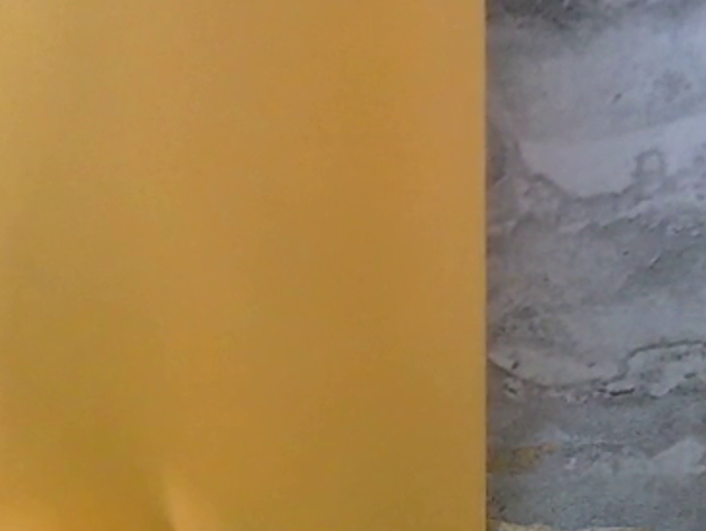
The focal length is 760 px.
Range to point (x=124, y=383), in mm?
83 millimetres

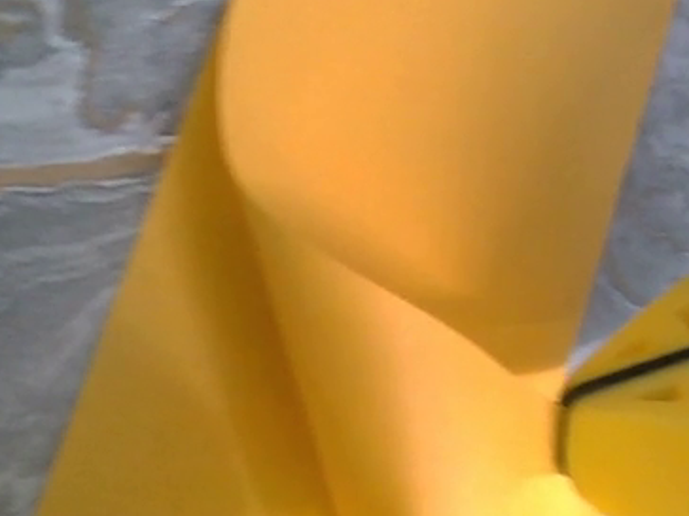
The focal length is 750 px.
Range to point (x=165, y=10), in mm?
89 millimetres

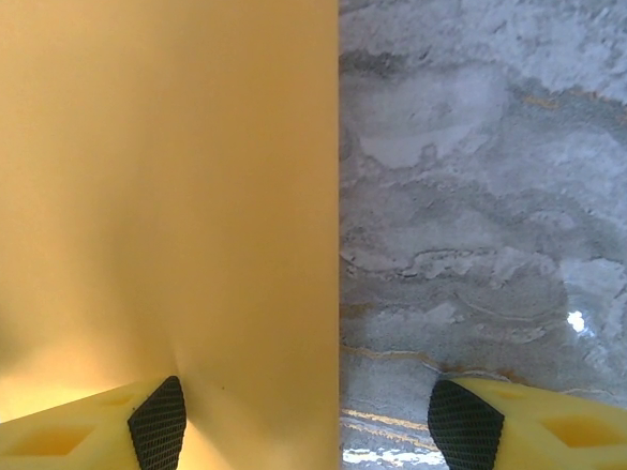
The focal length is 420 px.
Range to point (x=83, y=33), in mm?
70 millimetres

